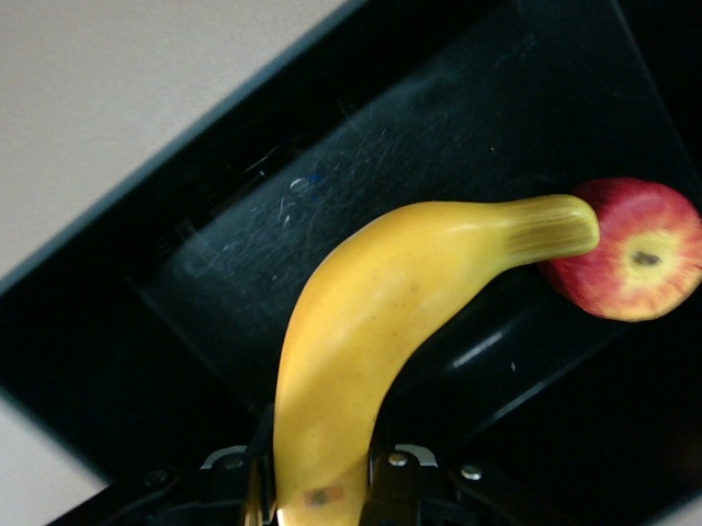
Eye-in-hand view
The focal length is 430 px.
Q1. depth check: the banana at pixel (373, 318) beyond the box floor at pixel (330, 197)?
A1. No

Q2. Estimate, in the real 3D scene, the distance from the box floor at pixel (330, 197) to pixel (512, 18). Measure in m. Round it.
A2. Approx. 0.13 m

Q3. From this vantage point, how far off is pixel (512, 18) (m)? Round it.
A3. Approx. 0.22 m

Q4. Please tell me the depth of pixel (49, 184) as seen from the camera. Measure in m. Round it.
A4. Approx. 0.22 m

